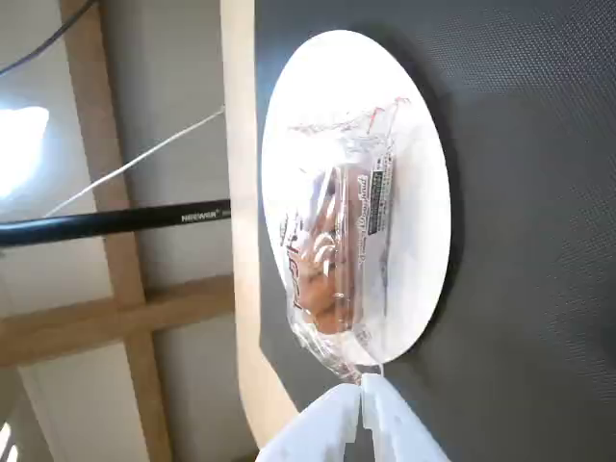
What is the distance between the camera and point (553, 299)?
11.0 centimetres.
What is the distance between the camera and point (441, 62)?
12.6 centimetres.
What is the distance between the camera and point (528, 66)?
10.3 centimetres.
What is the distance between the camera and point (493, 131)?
11.6 centimetres.
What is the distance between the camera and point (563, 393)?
11.3 centimetres.
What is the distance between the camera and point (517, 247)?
11.6 centimetres.
